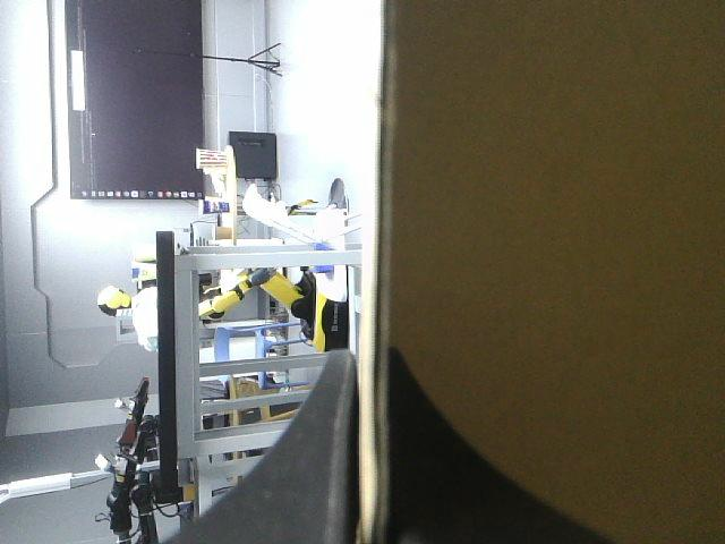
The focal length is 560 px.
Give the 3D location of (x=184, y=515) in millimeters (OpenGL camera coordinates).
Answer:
(-601, -939, -1957)

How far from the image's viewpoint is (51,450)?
15.469ft

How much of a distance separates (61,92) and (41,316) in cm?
195.7

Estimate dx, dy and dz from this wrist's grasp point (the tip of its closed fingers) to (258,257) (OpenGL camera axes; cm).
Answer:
(-31.0, -1.1, -162.0)

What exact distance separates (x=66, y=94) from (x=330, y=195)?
2.55 meters

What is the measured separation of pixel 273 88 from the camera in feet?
17.91

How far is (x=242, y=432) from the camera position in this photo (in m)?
1.79

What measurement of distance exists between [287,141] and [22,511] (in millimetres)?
3496

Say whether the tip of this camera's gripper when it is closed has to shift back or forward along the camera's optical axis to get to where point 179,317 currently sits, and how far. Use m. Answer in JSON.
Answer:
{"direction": "forward", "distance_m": 1.537}

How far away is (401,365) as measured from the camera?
0.356 feet

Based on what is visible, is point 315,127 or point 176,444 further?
point 315,127

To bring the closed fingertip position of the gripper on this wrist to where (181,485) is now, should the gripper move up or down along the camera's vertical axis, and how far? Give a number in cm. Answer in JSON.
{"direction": "down", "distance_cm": 73.9}

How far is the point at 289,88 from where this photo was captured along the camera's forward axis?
507.1cm

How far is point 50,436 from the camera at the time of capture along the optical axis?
16.168 ft

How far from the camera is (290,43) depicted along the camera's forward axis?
503.1cm

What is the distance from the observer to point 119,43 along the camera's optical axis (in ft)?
16.36

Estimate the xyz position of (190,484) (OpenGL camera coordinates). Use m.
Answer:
(-0.540, -0.779, -1.827)

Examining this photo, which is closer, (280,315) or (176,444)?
(176,444)

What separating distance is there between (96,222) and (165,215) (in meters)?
0.58

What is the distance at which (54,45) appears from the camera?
15.878 ft

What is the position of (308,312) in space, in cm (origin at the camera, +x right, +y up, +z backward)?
(-29.3, -40.6, -332.4)

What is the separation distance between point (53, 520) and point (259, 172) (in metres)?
3.20

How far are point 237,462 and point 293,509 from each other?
1994 mm

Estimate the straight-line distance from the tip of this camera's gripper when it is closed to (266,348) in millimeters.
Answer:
4069
